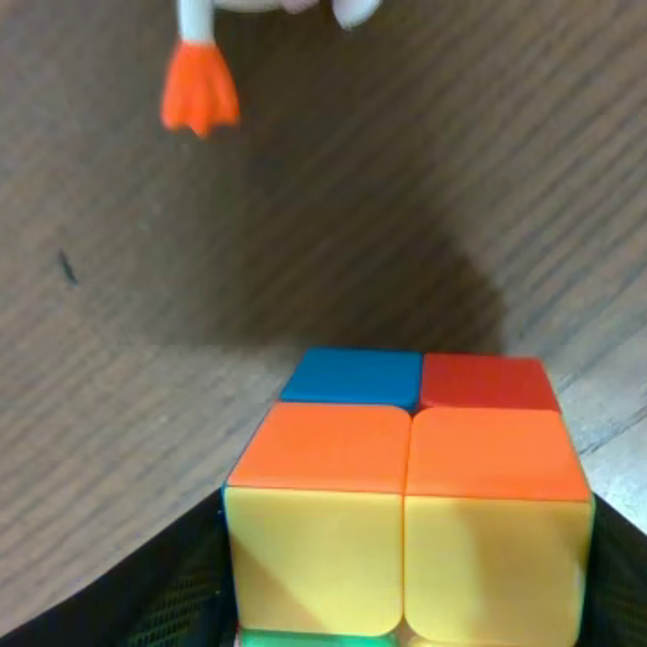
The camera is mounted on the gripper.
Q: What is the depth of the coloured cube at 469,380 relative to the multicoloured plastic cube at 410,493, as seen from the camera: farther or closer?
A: farther
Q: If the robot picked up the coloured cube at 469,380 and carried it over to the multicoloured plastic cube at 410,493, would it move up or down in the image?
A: down
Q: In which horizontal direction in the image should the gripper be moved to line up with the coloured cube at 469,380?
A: right
